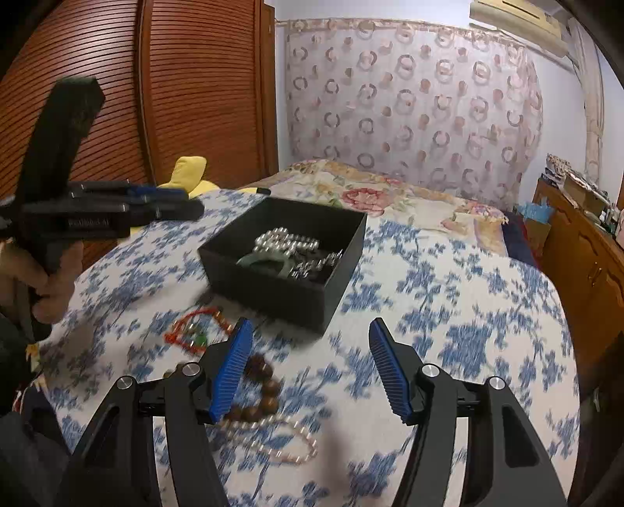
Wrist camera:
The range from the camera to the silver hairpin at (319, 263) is 23.6 cm.
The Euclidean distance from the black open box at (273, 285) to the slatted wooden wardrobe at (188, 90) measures 104.0 cm.
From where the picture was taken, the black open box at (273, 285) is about 18.4 cm away.
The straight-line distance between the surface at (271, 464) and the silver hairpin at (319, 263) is 18.2 cm.
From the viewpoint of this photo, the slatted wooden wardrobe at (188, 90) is 71.9 cm away.
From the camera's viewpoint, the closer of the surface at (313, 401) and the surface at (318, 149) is the surface at (313, 401).
